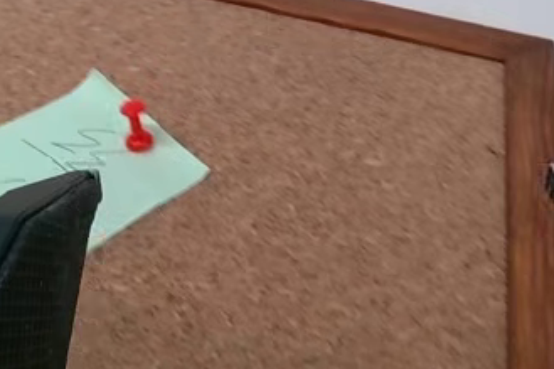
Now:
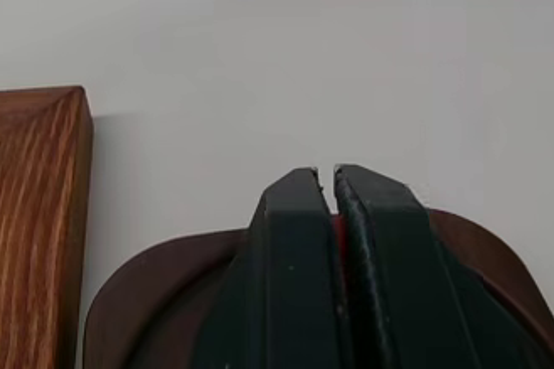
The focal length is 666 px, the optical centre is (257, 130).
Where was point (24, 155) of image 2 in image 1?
[525, 72]
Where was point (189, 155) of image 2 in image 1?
out of view
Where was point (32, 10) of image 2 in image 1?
out of view
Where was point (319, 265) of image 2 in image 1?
on the gripper
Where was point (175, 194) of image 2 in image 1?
out of view
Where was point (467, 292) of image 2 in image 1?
on the gripper
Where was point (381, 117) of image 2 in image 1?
out of view
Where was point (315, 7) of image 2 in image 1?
out of view
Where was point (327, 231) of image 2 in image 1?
on the gripper
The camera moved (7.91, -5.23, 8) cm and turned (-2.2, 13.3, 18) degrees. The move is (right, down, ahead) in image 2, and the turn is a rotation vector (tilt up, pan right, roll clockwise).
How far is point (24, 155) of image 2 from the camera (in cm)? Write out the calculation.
Match in image 1: (525, 72)
Lens distortion: small
With the camera's turn undone = (525, 72) rotated by (2.2, -13.3, -18) degrees = (329, -2)
Disparity in x = 329 - 24 = 305 px
Pixels from centre = 329 - 257 = 72 px
Depth = (focal length * move right - pixels from centre * move ahead) / disparity = (666 * 7.91 - 72 * 8) / 305 = (5268.06 - 576) / 305 = 4692.06 / 305 = 15.4 cm
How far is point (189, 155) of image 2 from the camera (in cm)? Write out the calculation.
Match in image 1: out of view, so can't triangulate
Depth ~ 17.2 cm
